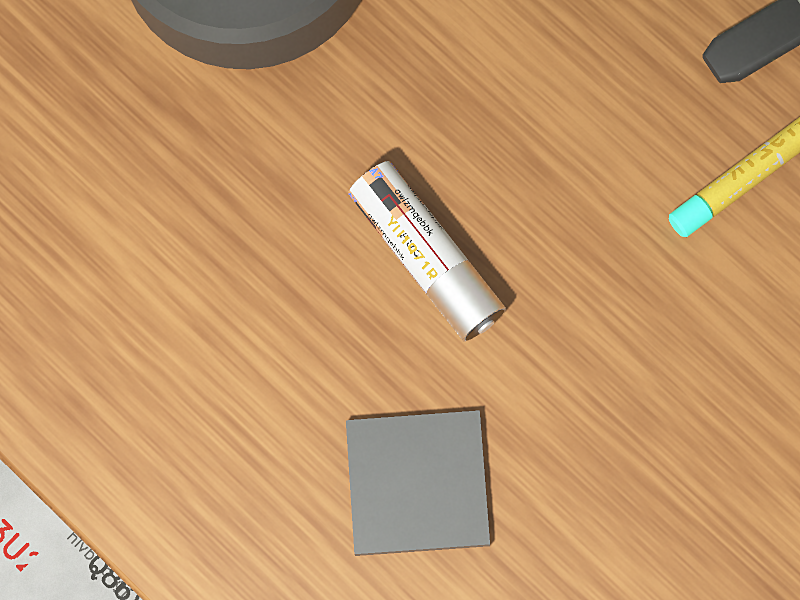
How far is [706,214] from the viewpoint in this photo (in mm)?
790

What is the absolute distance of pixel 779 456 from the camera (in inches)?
30.71

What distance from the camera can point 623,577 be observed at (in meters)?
0.77

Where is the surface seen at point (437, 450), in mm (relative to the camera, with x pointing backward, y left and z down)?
(-779, -13, 50)

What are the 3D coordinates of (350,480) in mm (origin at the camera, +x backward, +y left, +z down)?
(-778, 17, 60)

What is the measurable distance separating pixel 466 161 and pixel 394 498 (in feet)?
0.40

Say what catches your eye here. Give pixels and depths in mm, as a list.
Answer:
- tile (417,483): 777 mm

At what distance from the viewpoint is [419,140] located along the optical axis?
809 millimetres

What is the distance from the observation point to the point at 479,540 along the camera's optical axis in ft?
2.53

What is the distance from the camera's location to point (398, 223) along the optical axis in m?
0.78

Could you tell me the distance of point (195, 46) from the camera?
79.7 cm

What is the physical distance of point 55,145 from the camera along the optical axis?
2.666 feet

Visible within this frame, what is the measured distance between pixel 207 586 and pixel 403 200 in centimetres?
14.5

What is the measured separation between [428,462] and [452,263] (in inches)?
2.64

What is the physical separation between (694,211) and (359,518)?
0.503ft
